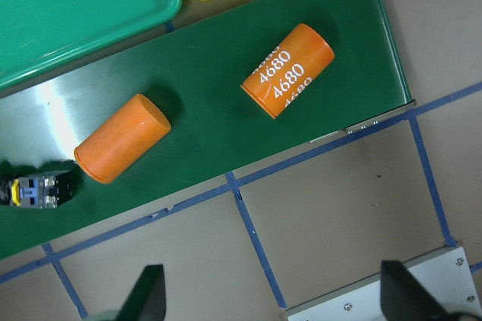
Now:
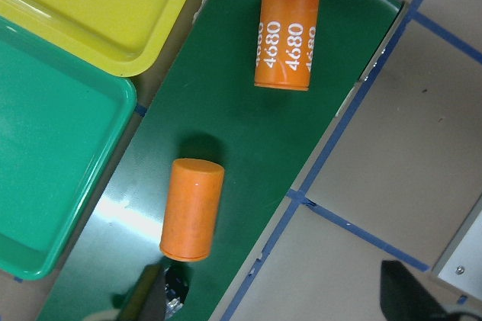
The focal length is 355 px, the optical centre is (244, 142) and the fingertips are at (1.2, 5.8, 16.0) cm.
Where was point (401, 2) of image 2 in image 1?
[412, 99]
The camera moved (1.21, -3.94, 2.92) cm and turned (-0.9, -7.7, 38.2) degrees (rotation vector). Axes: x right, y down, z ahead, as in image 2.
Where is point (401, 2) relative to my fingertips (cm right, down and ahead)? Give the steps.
In image 1: (412, 99)
Lens distortion: small
Corrected for the turn = (412, 99) rotated by (0.9, 7.7, -38.2) degrees = (401, -27)
Parallax in y = -27 - 2 = -29 px
Pixels from centre = -27 - 142 = -169 px
Depth = (focal length × move down - pixels from centre × move ahead) / parallax = (355 × (-3.94) - (-169) × 2.92) / (-29) = (-1398.7 - (-493.48)) / (-29) = -905.22 / (-29) = 31.2 cm
Right of the camera = (x - centre x) × depth / focal length = (401 - 244) × 31.2 / 355 = 13.8 cm
Down from the camera = (y - centre y) × depth / focal length = (2 - 142) × 31.2 / 355 = -12.3 cm
Offset = (right, down, depth) - fingertips = (13.8, -12.3, 31.2) - (1.2, 5.8, 16.0) = (12.6, -18.1, 15.2) cm
If I closed now, would that point be between the fingertips? no
